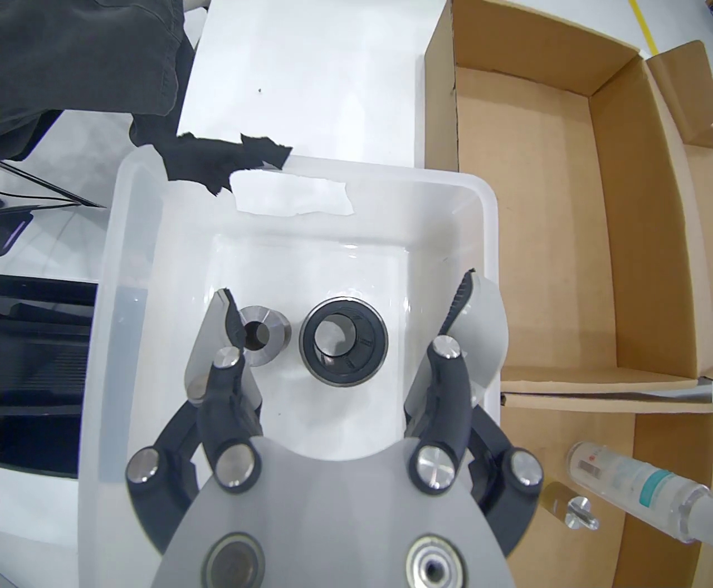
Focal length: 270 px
Relative to the small steel bushing near (x=266, y=336), the surface at (x=576, y=83) is further back by 96 millimeters.
Relative to the surface at (x=450, y=468), the surface at (x=562, y=474) is further back by 163 millimeters.
Relative to the torn black tape scrap near (x=223, y=158), the surface at (x=544, y=333) is further back by 104 millimeters.
In this image, the depth of the surface at (x=609, y=505) is roughly 218 millimeters.
In this image, the depth of the surface at (x=299, y=398) is roughly 210 millimeters.
